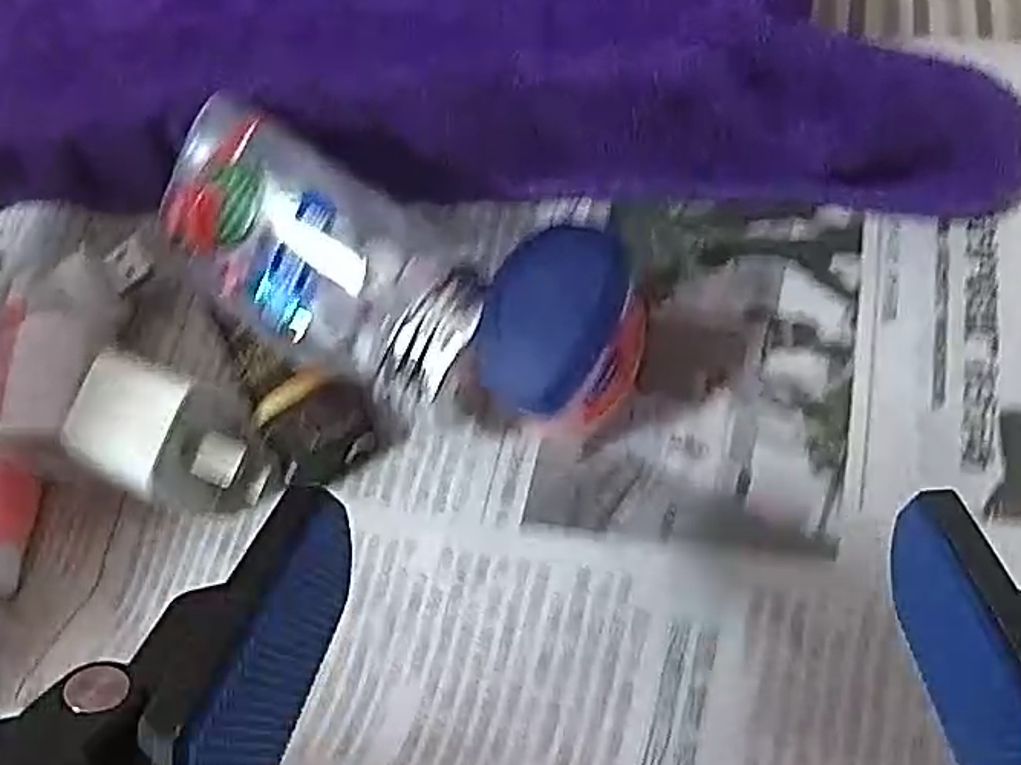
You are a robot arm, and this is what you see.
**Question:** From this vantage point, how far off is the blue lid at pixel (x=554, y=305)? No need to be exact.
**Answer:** ~6 inches.

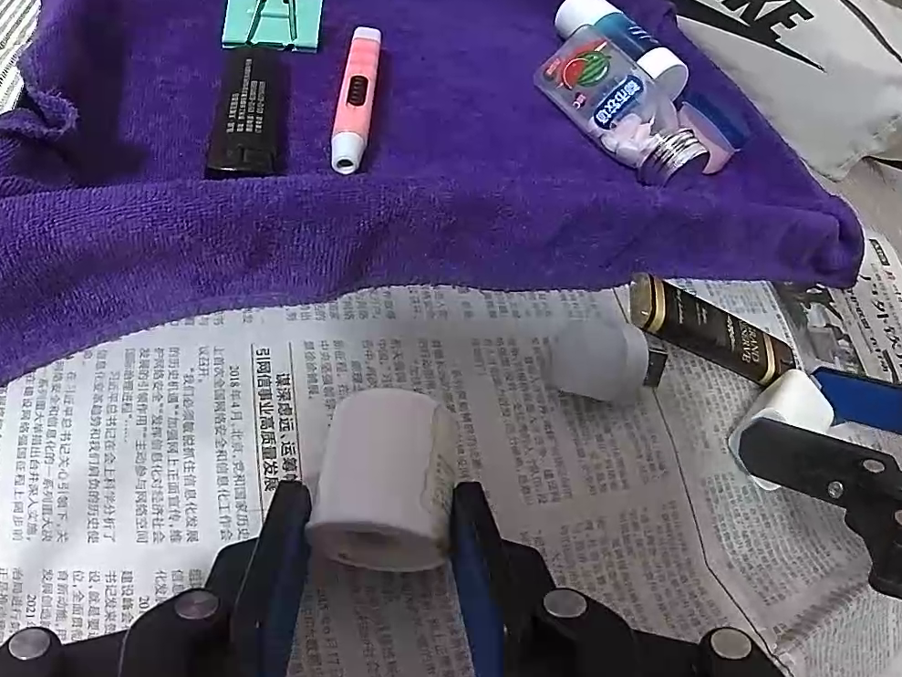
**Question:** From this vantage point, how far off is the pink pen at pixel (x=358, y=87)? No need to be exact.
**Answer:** ~7 inches.

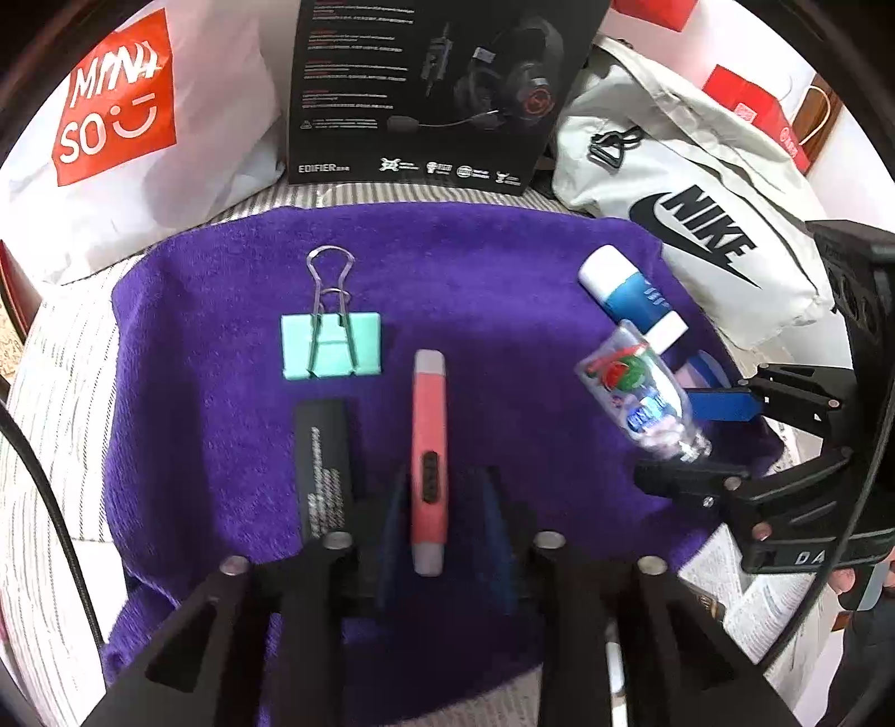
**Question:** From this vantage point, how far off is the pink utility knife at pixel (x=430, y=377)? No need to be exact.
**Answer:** ~5 inches.

